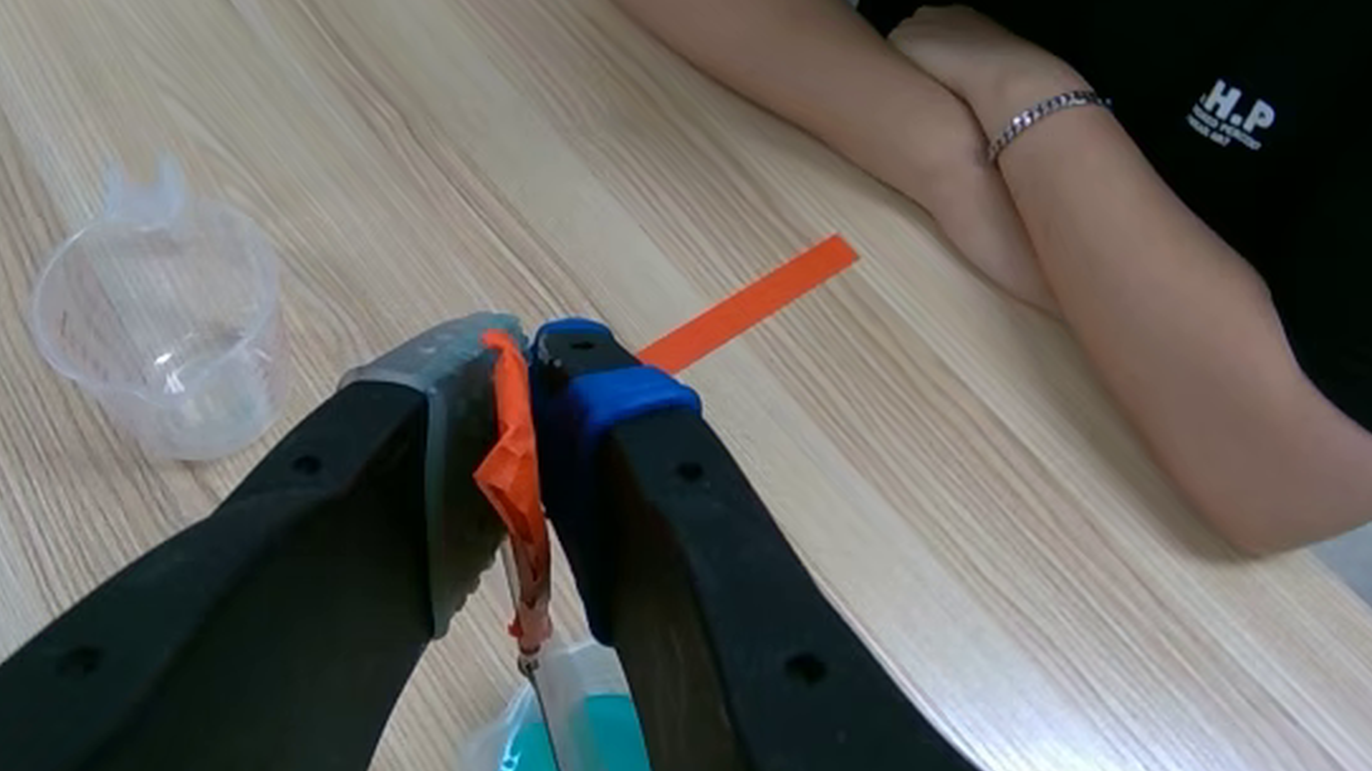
| the measuring cup located at 157,302 camera depth (inches) | 18 |
| true width of the measuring cup located at 157,302 (inches) | 4 |
